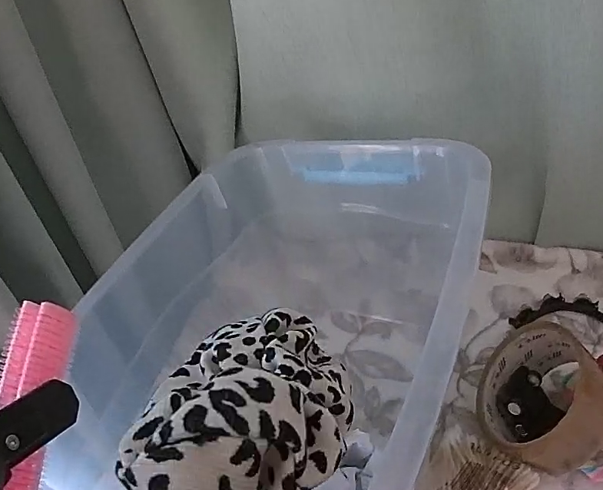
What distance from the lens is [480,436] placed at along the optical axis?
1.005ft

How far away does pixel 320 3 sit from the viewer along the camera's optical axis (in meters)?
0.322

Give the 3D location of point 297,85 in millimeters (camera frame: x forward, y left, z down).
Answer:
(384, -1, -135)

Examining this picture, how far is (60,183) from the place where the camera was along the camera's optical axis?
0.372 meters

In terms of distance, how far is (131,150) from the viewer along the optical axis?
0.438 m

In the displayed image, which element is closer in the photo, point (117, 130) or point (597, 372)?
point (597, 372)

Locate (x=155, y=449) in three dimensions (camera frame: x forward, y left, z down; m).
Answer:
(0.081, 0.027, 0.039)

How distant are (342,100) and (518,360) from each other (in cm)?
24.0

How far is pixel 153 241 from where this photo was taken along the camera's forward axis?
0.306 meters

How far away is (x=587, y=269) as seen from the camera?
1.346ft

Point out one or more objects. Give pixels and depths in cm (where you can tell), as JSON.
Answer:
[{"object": "tape roll", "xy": [542, 404], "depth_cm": 28.3}, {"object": "pink clip", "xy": [32, 381]}, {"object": "black headband", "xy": [581, 312], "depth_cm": 37.3}, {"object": "leopard-print scrunchie", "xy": [243, 411], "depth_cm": 8.8}]

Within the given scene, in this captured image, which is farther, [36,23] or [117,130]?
[117,130]

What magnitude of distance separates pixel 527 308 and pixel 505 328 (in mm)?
28

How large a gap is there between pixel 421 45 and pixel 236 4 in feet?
0.467

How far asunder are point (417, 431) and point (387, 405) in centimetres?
20.5

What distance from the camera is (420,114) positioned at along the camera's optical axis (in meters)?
0.376

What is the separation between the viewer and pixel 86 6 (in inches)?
13.96

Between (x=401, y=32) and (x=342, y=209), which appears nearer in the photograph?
(x=401, y=32)
